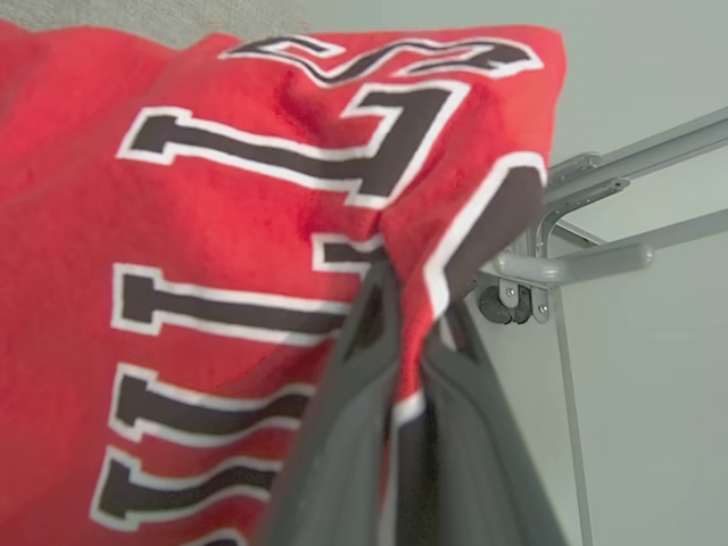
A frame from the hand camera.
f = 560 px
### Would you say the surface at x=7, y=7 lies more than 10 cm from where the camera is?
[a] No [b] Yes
[b] Yes

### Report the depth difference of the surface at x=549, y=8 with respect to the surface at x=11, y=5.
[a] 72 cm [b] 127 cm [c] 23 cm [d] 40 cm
[d] 40 cm

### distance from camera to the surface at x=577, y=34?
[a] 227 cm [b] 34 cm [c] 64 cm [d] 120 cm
[c] 64 cm

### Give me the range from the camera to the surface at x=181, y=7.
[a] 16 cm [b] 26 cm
[b] 26 cm

